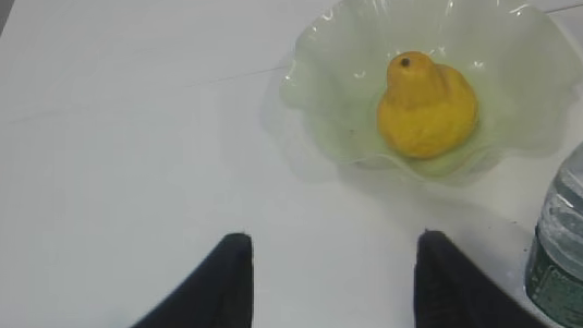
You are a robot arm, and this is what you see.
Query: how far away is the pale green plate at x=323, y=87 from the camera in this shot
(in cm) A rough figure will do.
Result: About 45 cm
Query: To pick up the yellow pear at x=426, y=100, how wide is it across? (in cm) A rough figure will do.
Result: About 7 cm
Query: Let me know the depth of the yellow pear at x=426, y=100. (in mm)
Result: About 372 mm
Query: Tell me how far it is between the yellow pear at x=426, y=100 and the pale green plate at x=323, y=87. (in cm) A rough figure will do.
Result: About 11 cm
